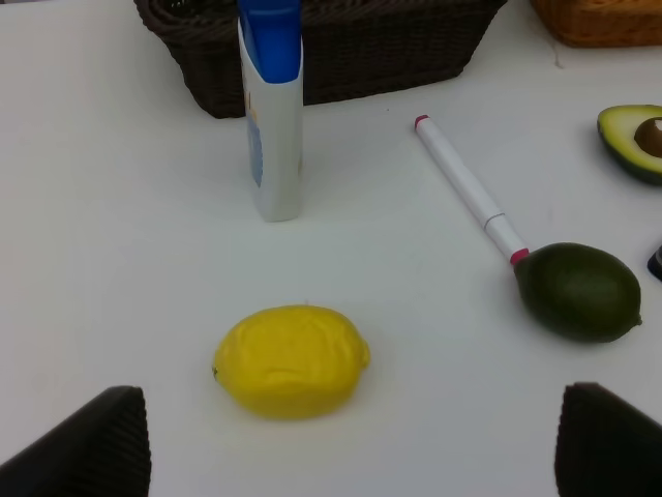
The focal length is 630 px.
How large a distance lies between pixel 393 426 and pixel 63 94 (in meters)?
0.378

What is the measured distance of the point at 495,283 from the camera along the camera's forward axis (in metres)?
0.442

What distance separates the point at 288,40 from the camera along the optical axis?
0.338 m

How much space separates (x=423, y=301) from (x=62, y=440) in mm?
348

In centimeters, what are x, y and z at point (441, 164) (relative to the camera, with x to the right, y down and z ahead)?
(8.3, -7.0, 50.0)

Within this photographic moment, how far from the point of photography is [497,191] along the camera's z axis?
490mm

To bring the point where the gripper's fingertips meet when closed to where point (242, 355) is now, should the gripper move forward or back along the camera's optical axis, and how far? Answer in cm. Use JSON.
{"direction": "forward", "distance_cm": 21.9}

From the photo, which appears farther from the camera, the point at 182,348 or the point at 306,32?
the point at 306,32

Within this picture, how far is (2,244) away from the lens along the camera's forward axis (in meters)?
0.437

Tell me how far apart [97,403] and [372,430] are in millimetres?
287

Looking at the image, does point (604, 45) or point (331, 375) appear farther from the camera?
point (604, 45)

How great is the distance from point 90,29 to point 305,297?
1.114 ft

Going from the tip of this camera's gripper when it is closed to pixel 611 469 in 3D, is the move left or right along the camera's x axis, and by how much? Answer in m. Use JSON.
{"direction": "right", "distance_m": 0.040}

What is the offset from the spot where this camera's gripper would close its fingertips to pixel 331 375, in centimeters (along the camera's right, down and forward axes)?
(-0.6, 3.6, 21.7)

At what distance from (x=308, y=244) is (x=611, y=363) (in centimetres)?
21.7

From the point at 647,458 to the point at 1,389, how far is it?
38.3 cm

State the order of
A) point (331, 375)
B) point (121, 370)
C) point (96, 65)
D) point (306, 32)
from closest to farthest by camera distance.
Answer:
point (331, 375) < point (121, 370) < point (306, 32) < point (96, 65)

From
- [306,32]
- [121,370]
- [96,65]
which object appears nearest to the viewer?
[121,370]

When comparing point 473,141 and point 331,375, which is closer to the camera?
point 331,375

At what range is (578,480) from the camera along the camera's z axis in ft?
0.371

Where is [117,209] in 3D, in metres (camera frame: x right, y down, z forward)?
(-0.160, -0.031, 0.460)

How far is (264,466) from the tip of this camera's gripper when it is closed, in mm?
261

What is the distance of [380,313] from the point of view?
0.424 metres

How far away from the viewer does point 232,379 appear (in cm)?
34.5

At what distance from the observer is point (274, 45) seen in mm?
339

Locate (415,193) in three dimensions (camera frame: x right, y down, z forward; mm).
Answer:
(61, -46, 484)

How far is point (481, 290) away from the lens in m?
0.438
